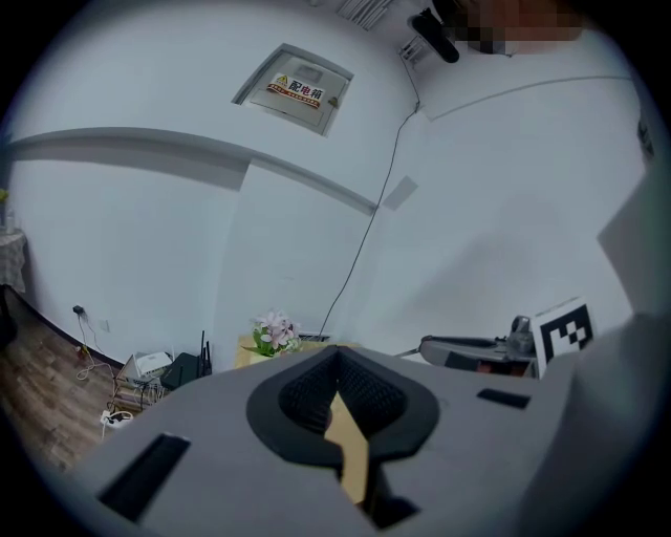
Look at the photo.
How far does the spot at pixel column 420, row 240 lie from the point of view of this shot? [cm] 67.1 centimeters
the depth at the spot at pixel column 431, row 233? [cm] 63.3 centimeters
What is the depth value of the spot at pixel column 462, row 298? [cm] 46.9 centimeters
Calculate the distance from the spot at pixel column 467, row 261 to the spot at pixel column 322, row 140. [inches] 31.7 inches
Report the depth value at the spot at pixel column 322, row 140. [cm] 62.5 centimeters
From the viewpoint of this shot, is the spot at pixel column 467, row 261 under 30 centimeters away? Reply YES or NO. NO
